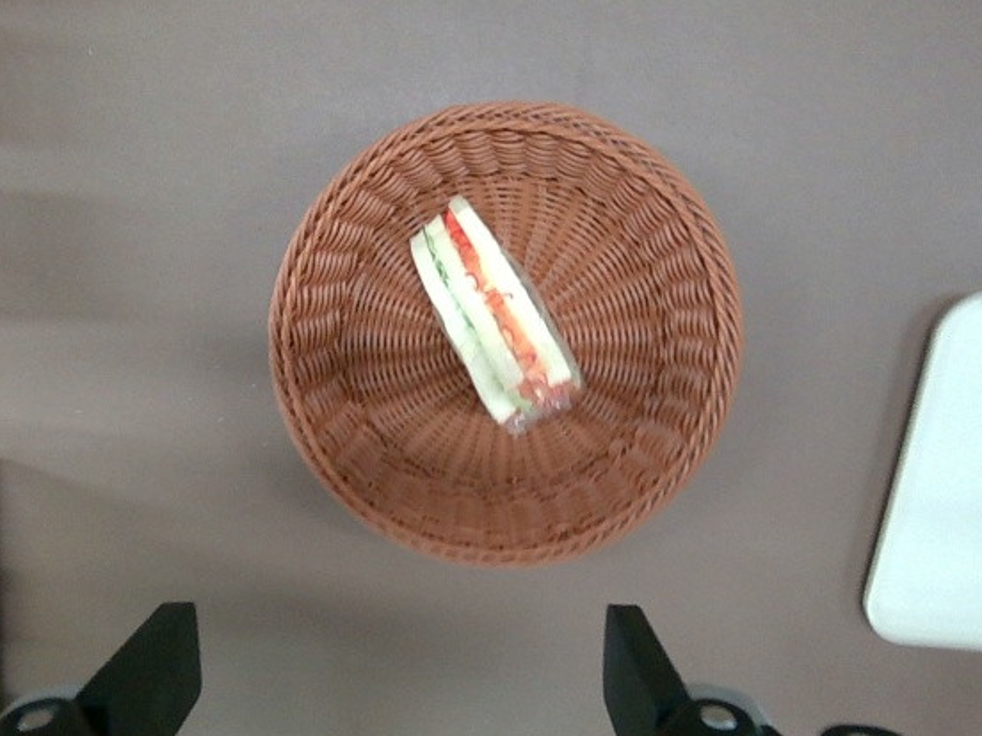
**Question:** What would it take, sideways and vertically, for the arm to point at the round reddish-brown wicker basket at (313, 367), in cm? Just the number. Positive means right and down.
**Answer:** (-8.1, -2.1)

**Question:** What's the sideways correction so the jaws line up with the sandwich at (493, 313), in cm? Just the number. Count right as positive.
**Answer:** 3.3

**Question:** how much further forward from the fingertips to the round reddish-brown wicker basket at (313, 367)
[cm] Just the number.
**Answer:** 29.9

**Question:** Along the gripper's axis, how far is the sandwich at (493, 313) ahead of the jaws, in cm? Just the number.
**Answer:** 23.0

**Question:** In the image seen by the wrist camera, must the arm shift upward or downward to aim at the sandwich at (493, 313)?
**Answer:** up

